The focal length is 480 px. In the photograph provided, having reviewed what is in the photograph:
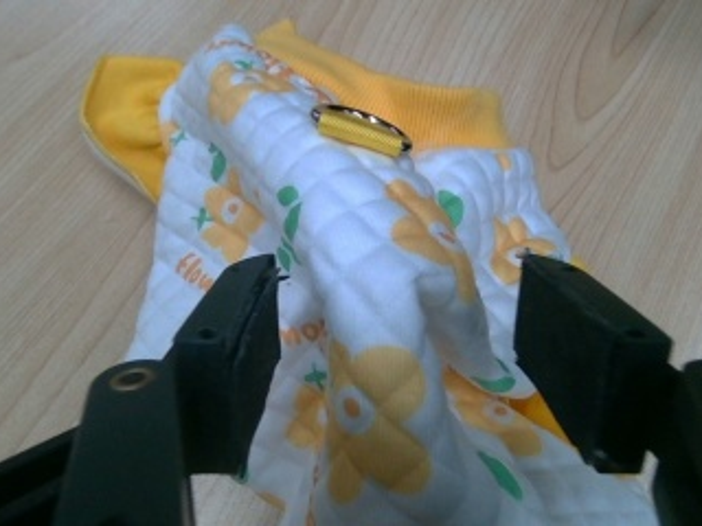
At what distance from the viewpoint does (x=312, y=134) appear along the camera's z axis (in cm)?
9.2

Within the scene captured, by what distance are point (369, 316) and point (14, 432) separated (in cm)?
15.8

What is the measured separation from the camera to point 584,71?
209mm

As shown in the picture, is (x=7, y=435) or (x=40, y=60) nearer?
(x=7, y=435)

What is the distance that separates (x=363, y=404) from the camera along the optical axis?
68 mm

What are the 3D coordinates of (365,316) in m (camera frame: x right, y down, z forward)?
(0.002, 0.008, 0.069)

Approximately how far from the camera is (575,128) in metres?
0.20

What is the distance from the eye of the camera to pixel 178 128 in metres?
0.17

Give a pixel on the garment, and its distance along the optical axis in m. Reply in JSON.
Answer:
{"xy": [367, 250], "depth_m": 0.074}

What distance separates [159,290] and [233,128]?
0.07 m

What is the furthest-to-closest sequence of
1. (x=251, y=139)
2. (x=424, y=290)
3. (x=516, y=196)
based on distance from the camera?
(x=516, y=196) → (x=251, y=139) → (x=424, y=290)

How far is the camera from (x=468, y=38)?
0.21m

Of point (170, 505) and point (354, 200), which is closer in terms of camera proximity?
point (170, 505)

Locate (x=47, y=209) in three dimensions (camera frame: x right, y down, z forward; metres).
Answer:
(-0.119, -0.021, 0.185)

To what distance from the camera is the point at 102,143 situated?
0.573 ft

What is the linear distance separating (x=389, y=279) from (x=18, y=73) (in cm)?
21.7

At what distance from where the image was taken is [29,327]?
0.562 feet

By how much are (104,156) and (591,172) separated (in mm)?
192
